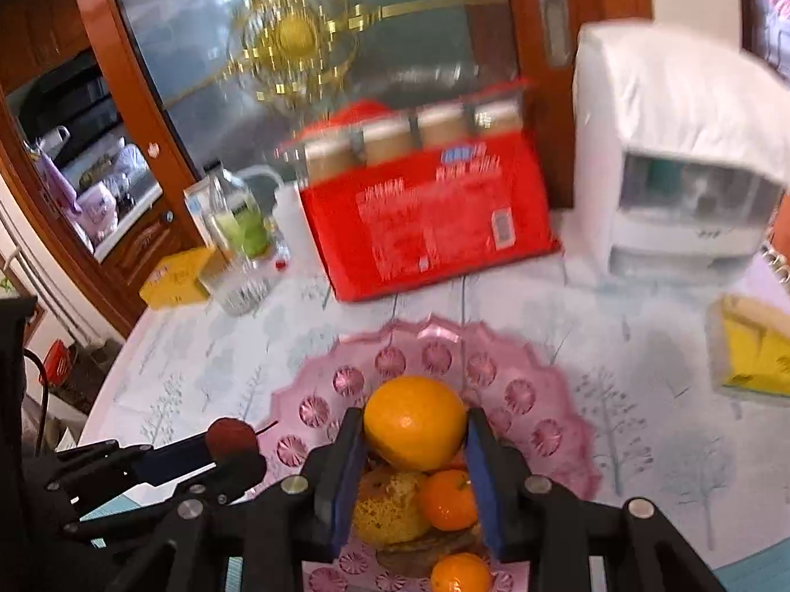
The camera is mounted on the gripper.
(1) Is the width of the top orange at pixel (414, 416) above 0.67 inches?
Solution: Yes.
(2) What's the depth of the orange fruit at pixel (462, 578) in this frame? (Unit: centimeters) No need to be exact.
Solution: 17 centimeters.
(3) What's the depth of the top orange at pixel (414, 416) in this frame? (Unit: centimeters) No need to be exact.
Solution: 11 centimeters.
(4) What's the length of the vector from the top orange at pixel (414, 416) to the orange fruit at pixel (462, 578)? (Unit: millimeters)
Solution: 148 millimeters.
